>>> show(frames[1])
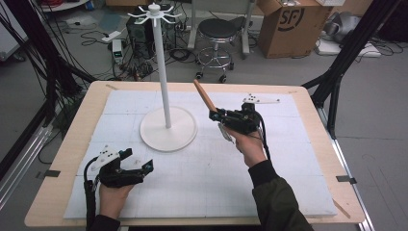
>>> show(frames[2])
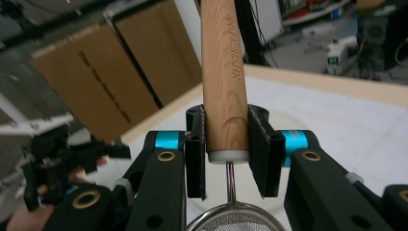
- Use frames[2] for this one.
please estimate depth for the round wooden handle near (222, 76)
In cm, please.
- Approximately 8.9cm.
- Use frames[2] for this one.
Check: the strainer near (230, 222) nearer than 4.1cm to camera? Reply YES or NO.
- NO.
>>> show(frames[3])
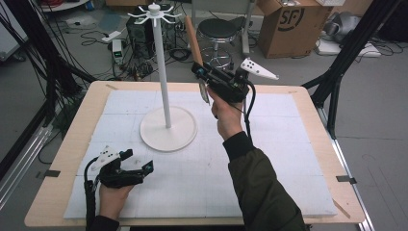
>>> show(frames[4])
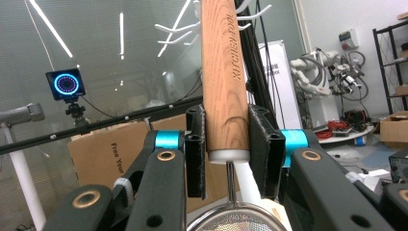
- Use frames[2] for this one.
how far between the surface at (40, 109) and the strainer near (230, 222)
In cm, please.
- Approximately 281.5cm.
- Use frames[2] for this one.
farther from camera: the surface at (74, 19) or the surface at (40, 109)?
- The surface at (40, 109).
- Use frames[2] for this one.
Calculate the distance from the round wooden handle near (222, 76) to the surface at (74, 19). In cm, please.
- Approximately 117.1cm.
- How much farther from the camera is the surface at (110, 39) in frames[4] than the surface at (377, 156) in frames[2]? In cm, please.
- 244.2cm.
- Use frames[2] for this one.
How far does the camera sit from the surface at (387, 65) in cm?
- Approximately 129.8cm.
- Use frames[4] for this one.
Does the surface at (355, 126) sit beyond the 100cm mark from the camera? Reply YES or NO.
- YES.
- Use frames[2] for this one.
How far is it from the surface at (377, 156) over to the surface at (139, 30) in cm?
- Approximately 184.7cm.
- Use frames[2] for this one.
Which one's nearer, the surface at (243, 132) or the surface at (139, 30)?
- The surface at (243, 132).
